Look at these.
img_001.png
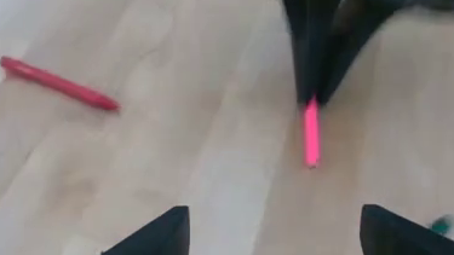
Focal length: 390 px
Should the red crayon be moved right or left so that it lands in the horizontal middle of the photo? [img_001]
Right.
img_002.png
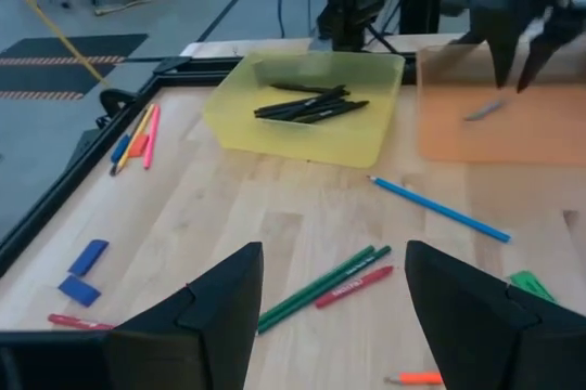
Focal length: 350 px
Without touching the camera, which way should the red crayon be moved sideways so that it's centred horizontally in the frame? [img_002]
Left.
